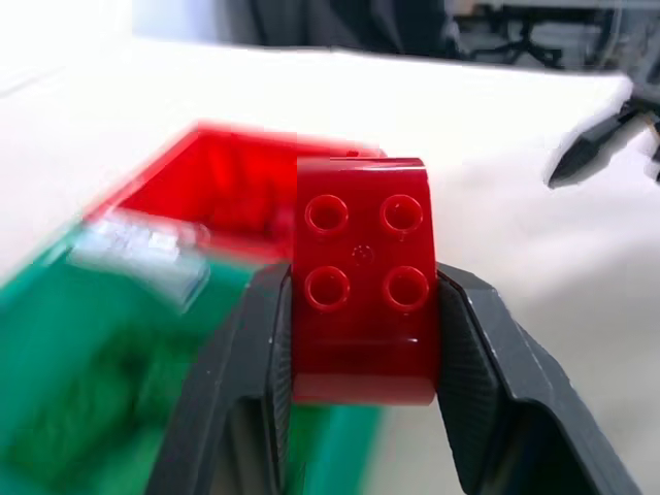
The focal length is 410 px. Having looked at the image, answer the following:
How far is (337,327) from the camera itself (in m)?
0.081

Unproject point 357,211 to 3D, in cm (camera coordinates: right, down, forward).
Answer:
(0.6, -0.8, 8.8)

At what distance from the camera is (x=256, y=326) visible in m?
0.066

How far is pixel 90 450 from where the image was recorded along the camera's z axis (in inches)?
7.33

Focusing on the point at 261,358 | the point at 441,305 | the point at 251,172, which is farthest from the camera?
the point at 251,172

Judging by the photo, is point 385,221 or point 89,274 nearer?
point 385,221

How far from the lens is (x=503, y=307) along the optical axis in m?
0.069

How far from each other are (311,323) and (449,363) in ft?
0.089

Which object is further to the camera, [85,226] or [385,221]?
[85,226]

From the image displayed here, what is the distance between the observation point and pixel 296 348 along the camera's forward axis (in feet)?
0.266

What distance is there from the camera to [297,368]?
0.266 ft

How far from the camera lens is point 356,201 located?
88 millimetres

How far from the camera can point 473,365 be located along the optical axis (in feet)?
0.208

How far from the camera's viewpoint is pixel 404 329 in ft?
0.263

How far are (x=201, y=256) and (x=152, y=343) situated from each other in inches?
2.61

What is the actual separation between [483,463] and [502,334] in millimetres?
20

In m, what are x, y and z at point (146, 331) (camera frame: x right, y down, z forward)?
(-0.104, 0.047, 0.230)

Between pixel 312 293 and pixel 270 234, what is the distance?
0.209 metres

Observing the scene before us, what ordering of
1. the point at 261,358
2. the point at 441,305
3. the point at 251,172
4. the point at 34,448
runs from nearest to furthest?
1. the point at 261,358
2. the point at 441,305
3. the point at 34,448
4. the point at 251,172

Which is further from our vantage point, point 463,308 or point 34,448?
point 34,448

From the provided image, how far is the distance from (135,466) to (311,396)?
0.462 ft

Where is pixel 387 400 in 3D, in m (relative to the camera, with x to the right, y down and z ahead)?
(0.012, 0.031, 0.084)

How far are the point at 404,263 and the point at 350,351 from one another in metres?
0.021
